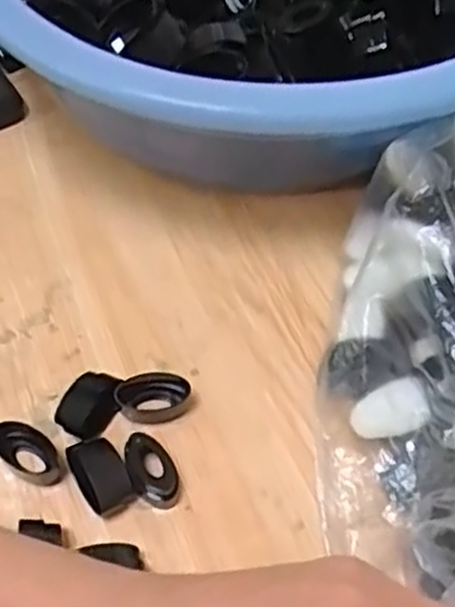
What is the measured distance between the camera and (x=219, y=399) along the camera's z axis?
0.359m

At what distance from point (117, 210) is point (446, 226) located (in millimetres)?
177

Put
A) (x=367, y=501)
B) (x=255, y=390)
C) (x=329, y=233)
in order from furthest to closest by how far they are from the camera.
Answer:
(x=329, y=233), (x=255, y=390), (x=367, y=501)

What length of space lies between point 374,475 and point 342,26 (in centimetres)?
24.8

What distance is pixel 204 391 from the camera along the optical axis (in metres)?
0.361

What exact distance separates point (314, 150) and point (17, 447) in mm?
205

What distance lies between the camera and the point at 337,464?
0.329 m

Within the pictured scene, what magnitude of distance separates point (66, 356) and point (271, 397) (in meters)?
0.103

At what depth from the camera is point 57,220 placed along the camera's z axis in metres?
0.415

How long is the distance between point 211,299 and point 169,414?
7.5cm

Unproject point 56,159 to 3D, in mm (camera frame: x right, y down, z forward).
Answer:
(-104, -86, 447)

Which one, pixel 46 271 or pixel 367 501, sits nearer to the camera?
pixel 367 501

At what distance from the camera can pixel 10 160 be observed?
0.450 meters

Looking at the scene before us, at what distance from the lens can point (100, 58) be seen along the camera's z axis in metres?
0.321

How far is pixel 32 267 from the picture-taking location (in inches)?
15.47

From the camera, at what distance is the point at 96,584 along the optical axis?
20.9 cm

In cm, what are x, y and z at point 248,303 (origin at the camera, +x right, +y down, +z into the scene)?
(1.1, 0.0, 38.9)

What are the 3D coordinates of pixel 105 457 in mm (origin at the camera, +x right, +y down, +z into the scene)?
(-55, 69, 327)

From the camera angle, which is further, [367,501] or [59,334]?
[59,334]

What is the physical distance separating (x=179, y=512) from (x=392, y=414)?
10.3 centimetres

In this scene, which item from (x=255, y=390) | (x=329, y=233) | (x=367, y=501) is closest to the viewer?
(x=367, y=501)

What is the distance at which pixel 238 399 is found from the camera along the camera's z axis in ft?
1.176
